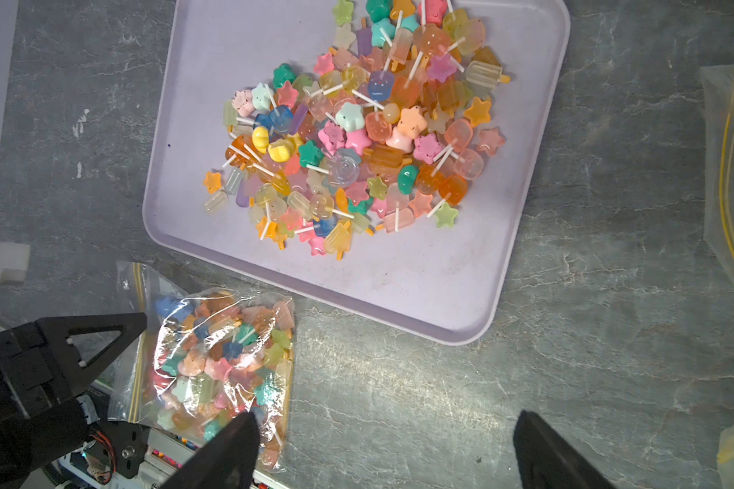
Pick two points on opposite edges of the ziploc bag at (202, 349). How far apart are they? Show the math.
True size ≈ 16.2 cm
Opposite edges: (183, 437), (216, 288)
Size in pixels = √((216 − 183)² + (437 − 288)²) = 153 px
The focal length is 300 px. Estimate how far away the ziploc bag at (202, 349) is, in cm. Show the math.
Distance = focal length × true size / size in pixels = 300 × 16.2 / 153 = 31.8 cm
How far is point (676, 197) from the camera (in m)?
0.224
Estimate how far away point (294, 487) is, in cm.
30.6
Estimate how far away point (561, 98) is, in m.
0.241
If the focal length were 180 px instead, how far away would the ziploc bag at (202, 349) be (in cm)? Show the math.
Distance = focal length × true size / size in pixels = 180 × 16.2 / 153 = 19.1 cm
